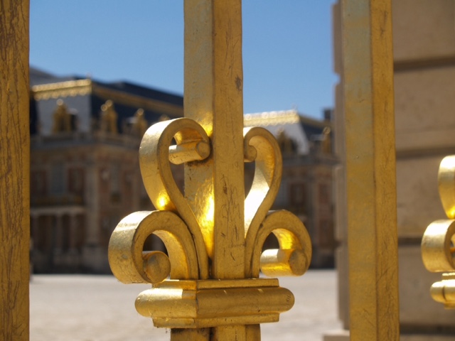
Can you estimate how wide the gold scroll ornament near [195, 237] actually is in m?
0.19
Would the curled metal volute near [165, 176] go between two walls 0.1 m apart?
yes
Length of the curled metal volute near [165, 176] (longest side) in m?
0.14
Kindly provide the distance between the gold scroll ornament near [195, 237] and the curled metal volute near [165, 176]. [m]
0.06
